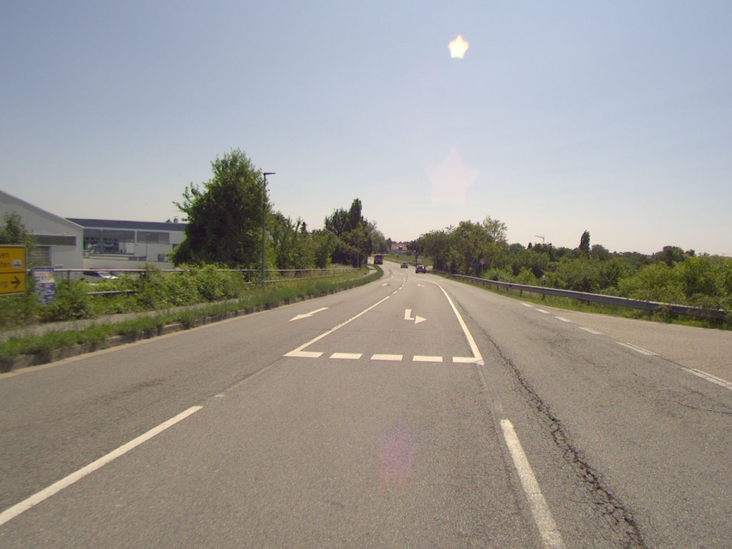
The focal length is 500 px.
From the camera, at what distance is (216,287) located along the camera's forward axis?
19414 mm

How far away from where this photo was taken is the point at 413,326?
41.9 ft

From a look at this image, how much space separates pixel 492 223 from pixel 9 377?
62.6 metres

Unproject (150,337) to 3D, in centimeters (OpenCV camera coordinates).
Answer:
(-447, 125, 1054)

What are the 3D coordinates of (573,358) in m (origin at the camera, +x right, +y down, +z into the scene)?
(3.54, 1.38, 8.36)

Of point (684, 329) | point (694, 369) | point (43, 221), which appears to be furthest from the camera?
point (43, 221)

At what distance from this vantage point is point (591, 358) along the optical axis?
27.5 feet

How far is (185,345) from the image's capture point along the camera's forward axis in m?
9.46

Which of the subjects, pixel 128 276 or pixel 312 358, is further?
pixel 128 276

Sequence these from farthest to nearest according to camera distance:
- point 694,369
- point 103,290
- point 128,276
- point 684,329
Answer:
1. point 128,276
2. point 103,290
3. point 684,329
4. point 694,369

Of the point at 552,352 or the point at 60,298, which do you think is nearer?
the point at 552,352

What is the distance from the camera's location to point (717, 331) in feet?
42.5

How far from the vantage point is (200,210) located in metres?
26.6

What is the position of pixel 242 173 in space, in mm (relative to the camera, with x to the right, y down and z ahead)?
(-6198, -4888, 25366)

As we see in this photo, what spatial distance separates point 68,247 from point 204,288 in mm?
47060

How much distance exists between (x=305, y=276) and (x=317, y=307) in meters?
16.4

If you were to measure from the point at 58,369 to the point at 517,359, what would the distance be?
6.91 m

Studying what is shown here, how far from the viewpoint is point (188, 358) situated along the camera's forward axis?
815 centimetres

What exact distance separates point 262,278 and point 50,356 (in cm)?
1844

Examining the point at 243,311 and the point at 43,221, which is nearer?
the point at 243,311

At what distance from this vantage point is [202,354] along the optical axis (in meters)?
8.51

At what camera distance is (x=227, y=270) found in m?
21.7

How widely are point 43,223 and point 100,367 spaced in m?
55.1
